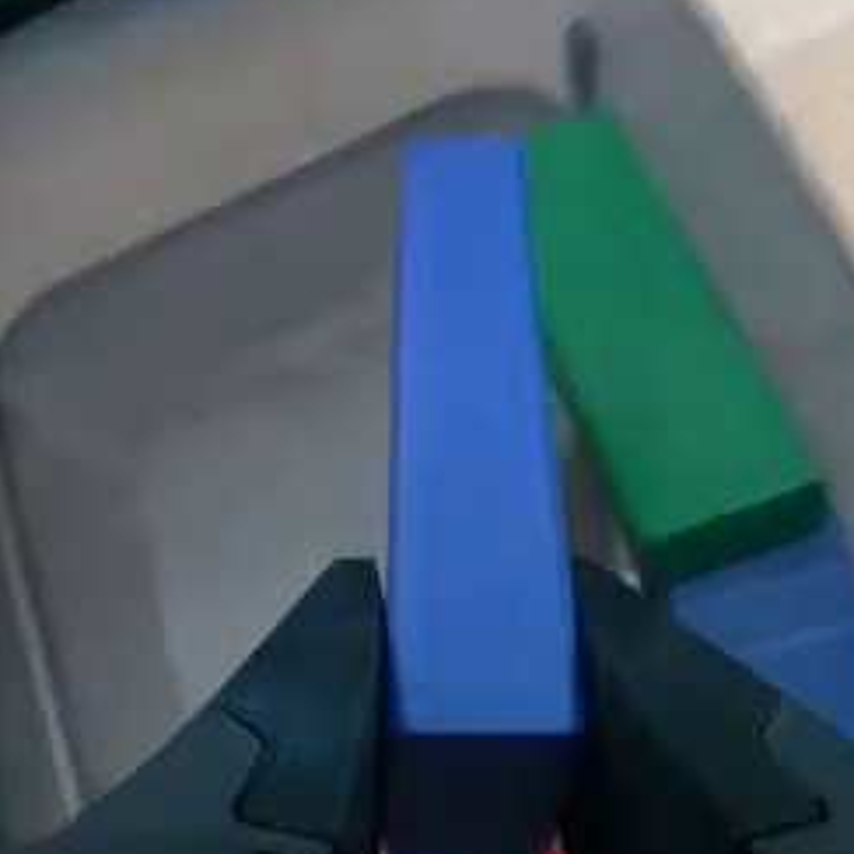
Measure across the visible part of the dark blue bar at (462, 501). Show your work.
Real size ≈ 1.3 cm
Endpoints: (394, 501), (558, 503)
Apparent size = √((558 − 394)² + (503 − 501)²) = 164 px
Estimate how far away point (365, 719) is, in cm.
7.3
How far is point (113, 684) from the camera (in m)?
0.190
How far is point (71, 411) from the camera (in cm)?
21.0
